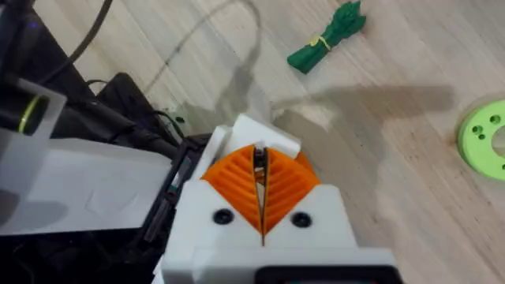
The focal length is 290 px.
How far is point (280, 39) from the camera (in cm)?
37.2
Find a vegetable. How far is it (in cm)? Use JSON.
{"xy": [327, 35], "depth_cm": 33.6}
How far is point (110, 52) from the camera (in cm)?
44.1
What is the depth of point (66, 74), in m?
0.466
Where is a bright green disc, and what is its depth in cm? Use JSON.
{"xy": [485, 138], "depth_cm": 30.9}
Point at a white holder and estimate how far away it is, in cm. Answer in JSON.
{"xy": [271, 138], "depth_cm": 21.4}
